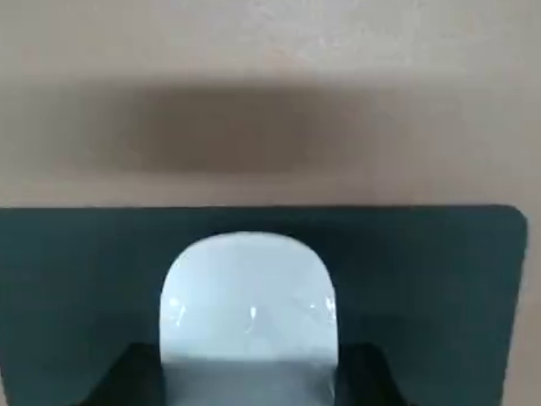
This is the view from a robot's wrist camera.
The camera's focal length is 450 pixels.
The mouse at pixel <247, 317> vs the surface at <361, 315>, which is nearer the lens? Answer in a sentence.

The mouse at pixel <247, 317> sits closer.

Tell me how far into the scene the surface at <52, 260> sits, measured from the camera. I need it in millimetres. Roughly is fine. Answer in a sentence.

The depth is 168 mm.

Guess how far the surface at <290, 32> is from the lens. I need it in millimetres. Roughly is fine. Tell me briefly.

Roughly 146 mm.

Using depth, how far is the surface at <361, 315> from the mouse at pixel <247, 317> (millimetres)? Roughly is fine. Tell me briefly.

Approximately 58 mm.

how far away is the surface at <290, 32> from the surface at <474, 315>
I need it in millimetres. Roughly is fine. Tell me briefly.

Best guess: 124 mm.

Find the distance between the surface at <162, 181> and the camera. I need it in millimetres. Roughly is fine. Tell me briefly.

159 mm or so.

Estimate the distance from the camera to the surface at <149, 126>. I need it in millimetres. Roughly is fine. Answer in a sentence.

I'd estimate 155 mm.

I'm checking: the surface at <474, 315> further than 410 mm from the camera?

No

